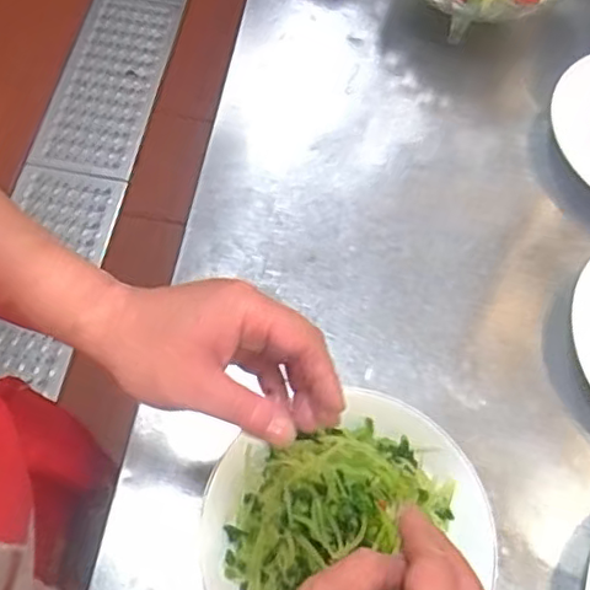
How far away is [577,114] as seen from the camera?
77.5 cm

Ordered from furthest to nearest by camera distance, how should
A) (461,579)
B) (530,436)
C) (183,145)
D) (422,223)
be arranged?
(183,145) > (422,223) > (530,436) > (461,579)

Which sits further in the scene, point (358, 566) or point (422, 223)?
point (422, 223)

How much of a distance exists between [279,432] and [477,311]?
13.83 inches

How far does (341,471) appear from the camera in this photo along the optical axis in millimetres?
460

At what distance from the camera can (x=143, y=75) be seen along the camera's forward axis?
1748 mm

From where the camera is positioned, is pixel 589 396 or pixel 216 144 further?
pixel 216 144

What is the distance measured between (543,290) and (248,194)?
1.001 feet

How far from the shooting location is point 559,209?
2.411 ft

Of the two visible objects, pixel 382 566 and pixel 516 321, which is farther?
pixel 516 321

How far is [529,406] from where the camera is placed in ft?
2.124

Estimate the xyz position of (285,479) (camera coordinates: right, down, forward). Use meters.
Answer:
(-0.006, 0.119, 0.473)

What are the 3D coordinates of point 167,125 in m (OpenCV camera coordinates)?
(-0.317, -0.423, 1.719)

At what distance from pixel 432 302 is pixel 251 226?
7.52 inches

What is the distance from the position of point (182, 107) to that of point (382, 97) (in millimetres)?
1090

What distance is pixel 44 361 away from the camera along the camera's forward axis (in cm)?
80.7

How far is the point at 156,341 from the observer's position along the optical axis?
37.0cm

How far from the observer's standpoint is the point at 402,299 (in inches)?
26.82

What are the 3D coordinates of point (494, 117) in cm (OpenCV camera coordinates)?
(22.8, -20.4, 79.5)

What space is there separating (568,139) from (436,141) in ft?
0.467

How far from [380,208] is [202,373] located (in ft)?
1.307

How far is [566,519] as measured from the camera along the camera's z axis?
609 millimetres

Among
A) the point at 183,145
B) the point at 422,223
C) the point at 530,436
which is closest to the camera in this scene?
the point at 530,436
